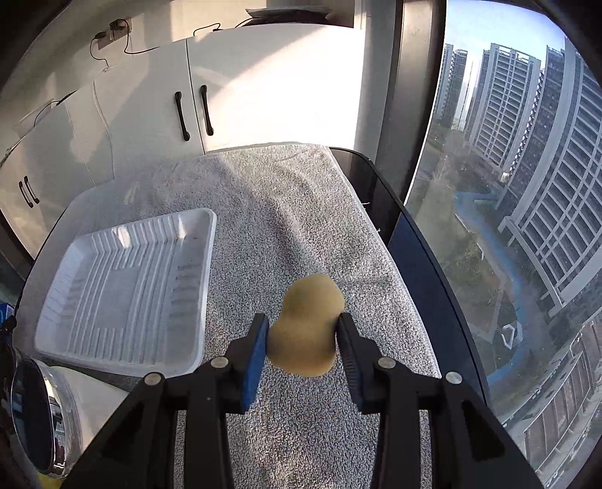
How far is point (240, 173) from me, looking through this camera? Give it in centimetres. A rough figure will do.
Answer: 36
Estimate the distance between the camera and point (225, 341). Give it in centimetres. A rough figure will do.
Answer: 19
What's the front-to-back distance from point (207, 253) to point (398, 160), relative to the camera? Give it in centimetres. A rough figure will do.
Answer: 31
Estimate how far from the lens point (207, 126) is. Give it in centimetres. A rough figure will do.
Answer: 43
What's the depth to point (232, 269)? Give it in centimetres. A rough figure will do.
Answer: 24
